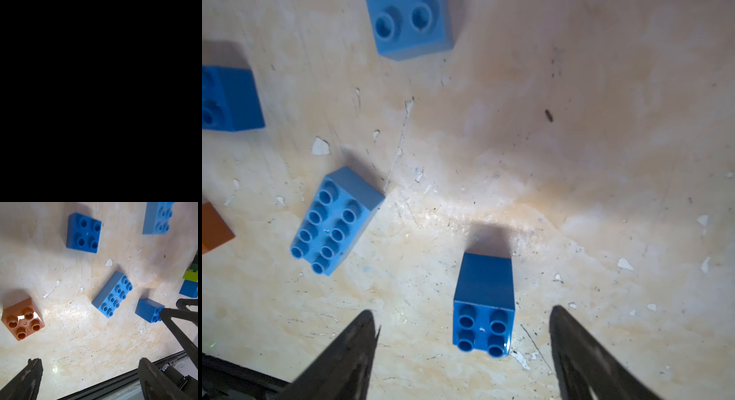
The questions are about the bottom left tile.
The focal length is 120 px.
Laterally, the black rail at pixel (101,387) lies away from the gripper tips by 32mm right.
The brown square brick at pixel (22,319) is positioned to the gripper's left.
Along the tool axis, the brown square brick at pixel (22,319) sits beyond the tool tip by 39mm.
The gripper-frame vertical offset from the gripper line to the brown square brick at pixel (22,319) comes out to 15mm up.
